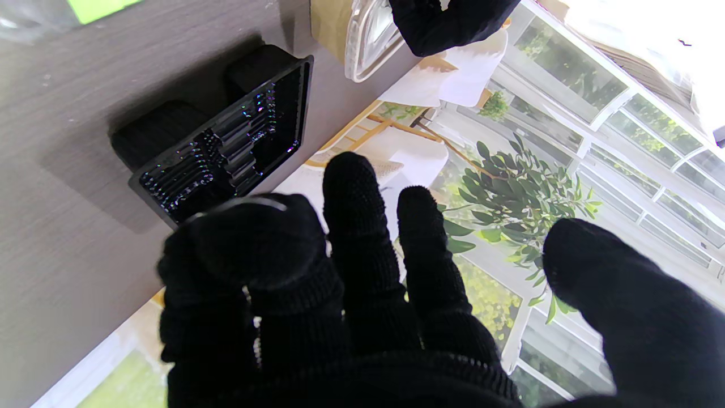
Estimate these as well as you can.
Depth of the surface at column 121, row 293 from the viewer (cm)? Just the number.

32.7

What distance is the surface at column 86, row 294 from the camera at (cm)? Just the number.

27.4

From the camera's point of view, how much farther is the surface at column 598, row 134 than the surface at column 140, row 147 (cm)? Just the number.

54.9

Pick the nearer of the surface at column 705, row 31 and the surface at column 523, row 115.

surface at column 523, row 115

